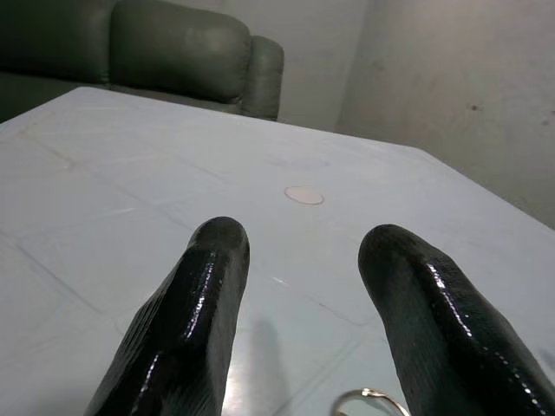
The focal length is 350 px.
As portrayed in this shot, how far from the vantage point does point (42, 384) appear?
0.163 m

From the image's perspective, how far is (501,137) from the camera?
83.0 centimetres

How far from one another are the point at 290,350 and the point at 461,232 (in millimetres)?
321

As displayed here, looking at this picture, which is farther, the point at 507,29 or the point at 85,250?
the point at 507,29

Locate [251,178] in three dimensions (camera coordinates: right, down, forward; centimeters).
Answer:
(-3.7, -3.9, 45.0)

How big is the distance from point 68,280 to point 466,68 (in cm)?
102.6

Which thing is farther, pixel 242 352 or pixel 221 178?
pixel 221 178

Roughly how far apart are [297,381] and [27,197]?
27.4 cm

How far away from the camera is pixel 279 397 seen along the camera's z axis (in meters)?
0.182

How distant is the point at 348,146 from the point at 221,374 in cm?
72.3

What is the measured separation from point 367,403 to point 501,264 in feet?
0.914

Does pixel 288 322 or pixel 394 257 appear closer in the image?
pixel 394 257

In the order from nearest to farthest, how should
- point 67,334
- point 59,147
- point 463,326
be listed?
point 463,326
point 67,334
point 59,147

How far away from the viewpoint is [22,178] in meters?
0.328

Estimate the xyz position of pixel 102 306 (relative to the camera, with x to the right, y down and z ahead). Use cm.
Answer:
(-10.8, 6.0, 21.2)

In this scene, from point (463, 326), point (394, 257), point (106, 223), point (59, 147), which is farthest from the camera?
point (59, 147)

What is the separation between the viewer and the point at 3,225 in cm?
25.9

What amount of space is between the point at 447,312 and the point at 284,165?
468mm

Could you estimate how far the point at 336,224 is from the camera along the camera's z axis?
38.0 cm

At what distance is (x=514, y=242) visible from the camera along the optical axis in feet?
1.467

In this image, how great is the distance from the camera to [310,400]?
184 mm

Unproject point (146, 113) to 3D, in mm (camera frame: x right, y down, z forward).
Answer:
(-267, -192, 700)

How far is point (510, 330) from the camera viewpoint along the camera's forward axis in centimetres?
6.2
